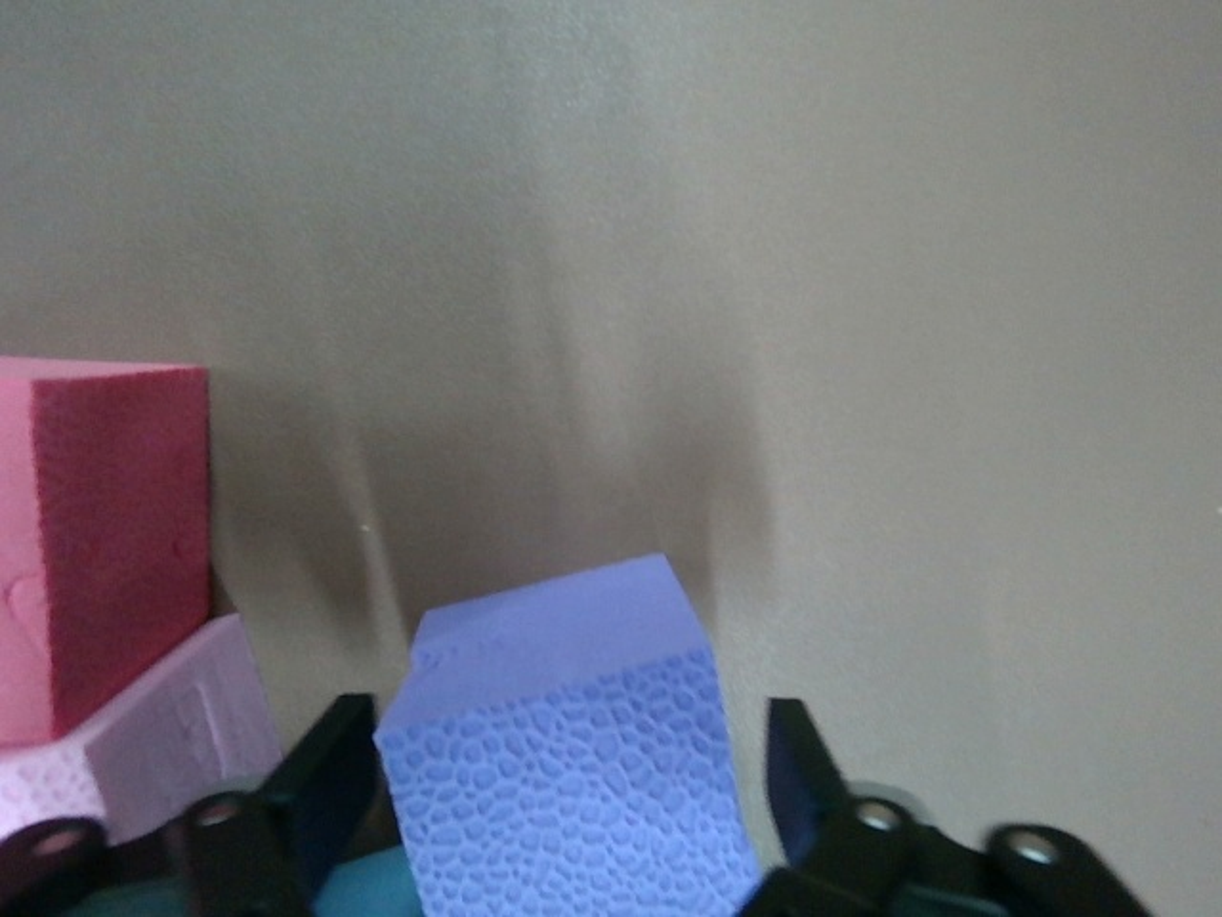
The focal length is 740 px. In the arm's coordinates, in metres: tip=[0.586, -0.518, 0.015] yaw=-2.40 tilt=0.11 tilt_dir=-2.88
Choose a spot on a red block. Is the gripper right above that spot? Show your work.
Red block: pixel (96, 545)
Spot straight below the gripper: (570, 746)
Error right in the image ~ -0.081 m
Error up in the image ~ 0.055 m
Image right, in the arm's axes = (cos(yaw), sin(yaw)) = (cos(-2.40), sin(-2.40)) = (-0.737, -0.675)
Image up, in the arm's axes = (-sin(yaw), cos(yaw)) = (0.675, -0.737)
Move = error right * image right + error up * image up = -0.081 * (-0.737, -0.675) + 0.055 * (0.675, -0.737) = (0.097, 0.014) m
New position = tip + move = (0.586, -0.518) + (0.097, 0.014) = (0.683, -0.504) m
Distance to move = sqrt(0.097**2 + 0.014**2) = 0.098 m
Lined up (within 0.02 m)? 0.098 >= 0.02, so no
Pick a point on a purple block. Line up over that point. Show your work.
Purple block: pixel (564, 767)
Spot straight below the gripper: (570, 746)
Error right in the image ~ -0.001 m
Error up in the image ~ 0.018 m, after correcting for the viewing angle (in raw pixels, the point is below the landing spot)
Image right, in the arm's axes = (cos(yaw), sin(yaw)) = (cos(-2.40), sin(-2.40)) = (-0.737, -0.675)
Image up, in the arm's axes = (-sin(yaw), cos(yaw)) = (0.675, -0.737)
Move = error right * image right + error up * image up = -0.001 * (-0.737, -0.675) + 0.018 * (0.675, -0.737) = (0.013, -0.013) m
New position = tip + move = (0.586, -0.518) + (0.013, -0.013) = (0.599, -0.531) m
Distance to move = sqrt(0.013**2 + (-0.013)**2) = 0.018 m
Lined up to begin with (within 0.02 m)? 0.018 < 0.02, so yes
